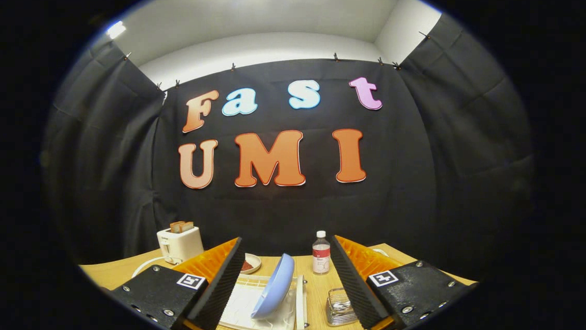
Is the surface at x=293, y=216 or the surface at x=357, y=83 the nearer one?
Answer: surface at x=293, y=216
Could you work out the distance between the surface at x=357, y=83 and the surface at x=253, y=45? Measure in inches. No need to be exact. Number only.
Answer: 42
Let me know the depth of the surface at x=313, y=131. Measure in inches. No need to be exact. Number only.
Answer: 33
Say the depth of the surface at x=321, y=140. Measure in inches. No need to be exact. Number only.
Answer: 32
